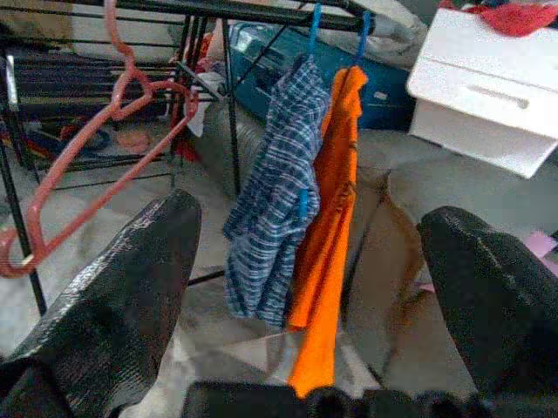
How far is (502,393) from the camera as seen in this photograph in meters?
0.07

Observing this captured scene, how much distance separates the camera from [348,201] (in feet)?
1.45

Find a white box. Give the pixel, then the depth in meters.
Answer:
(497, 86), 0.771 meters

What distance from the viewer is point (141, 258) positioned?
2.72 inches

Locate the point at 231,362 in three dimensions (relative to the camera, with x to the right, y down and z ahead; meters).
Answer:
(-0.126, 0.413, 0.913)

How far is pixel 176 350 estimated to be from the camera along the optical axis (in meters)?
0.91

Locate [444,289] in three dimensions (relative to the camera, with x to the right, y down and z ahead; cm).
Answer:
(4.2, 2.2, 9.0)

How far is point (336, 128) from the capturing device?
0.47 metres

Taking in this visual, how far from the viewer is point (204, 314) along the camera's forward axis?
1012 millimetres

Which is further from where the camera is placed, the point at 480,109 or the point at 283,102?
the point at 480,109

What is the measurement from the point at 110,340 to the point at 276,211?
0.38 meters

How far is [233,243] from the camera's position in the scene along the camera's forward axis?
0.53 m

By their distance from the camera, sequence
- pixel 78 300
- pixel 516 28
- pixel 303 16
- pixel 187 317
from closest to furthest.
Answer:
pixel 78 300, pixel 303 16, pixel 516 28, pixel 187 317

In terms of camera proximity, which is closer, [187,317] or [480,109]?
[480,109]

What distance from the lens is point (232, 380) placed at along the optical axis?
2.870 feet

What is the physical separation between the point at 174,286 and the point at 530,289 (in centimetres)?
7.2

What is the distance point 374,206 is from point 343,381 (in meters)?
0.50

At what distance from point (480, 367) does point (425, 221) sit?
0.04m
